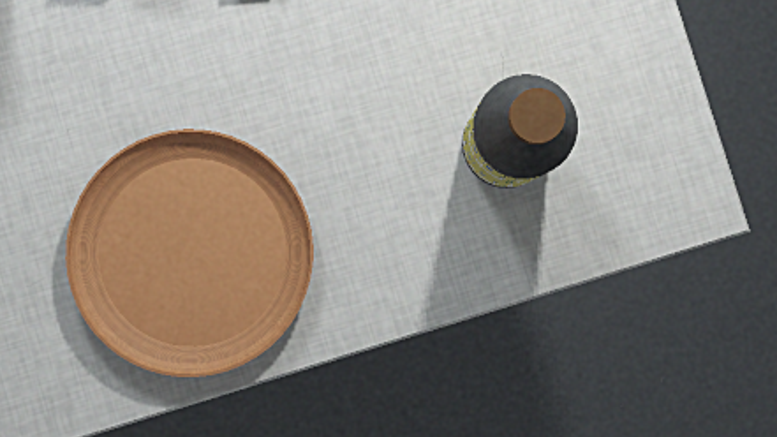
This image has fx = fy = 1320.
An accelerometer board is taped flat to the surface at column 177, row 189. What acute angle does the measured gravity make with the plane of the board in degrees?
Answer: ~90°
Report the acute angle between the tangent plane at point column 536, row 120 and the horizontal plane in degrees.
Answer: ~0°
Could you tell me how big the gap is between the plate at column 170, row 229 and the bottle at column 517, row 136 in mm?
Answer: ~113 mm
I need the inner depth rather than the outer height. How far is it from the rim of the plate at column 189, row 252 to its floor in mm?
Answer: ~13 mm
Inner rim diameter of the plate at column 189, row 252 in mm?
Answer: ~163 mm
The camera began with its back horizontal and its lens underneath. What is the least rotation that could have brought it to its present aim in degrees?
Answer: ~1°
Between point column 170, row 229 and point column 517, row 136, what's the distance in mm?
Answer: ~287 mm
